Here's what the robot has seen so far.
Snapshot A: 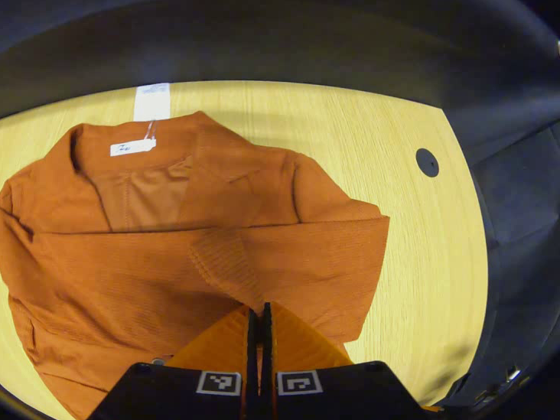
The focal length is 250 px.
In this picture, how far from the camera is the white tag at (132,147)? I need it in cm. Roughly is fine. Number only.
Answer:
23
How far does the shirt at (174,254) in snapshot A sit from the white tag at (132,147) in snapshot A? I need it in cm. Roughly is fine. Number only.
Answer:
14
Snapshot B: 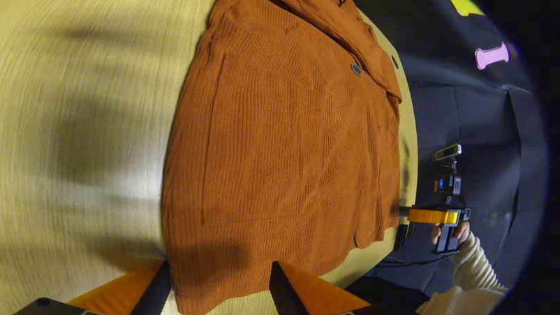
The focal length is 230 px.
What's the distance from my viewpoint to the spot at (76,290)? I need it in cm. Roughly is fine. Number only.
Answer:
7
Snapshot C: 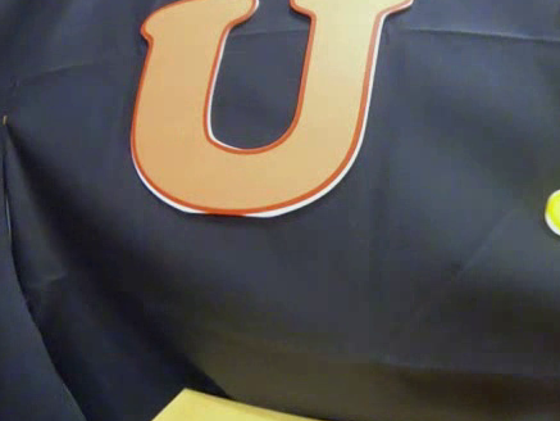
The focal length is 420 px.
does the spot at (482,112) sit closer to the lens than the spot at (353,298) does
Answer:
yes
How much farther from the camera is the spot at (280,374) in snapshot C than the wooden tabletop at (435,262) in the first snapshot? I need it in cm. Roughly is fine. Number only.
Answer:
15
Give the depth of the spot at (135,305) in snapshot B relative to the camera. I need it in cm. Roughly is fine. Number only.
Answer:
6
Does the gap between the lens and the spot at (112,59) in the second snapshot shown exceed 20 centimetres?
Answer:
no
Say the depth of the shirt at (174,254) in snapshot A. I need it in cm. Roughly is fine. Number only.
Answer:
21
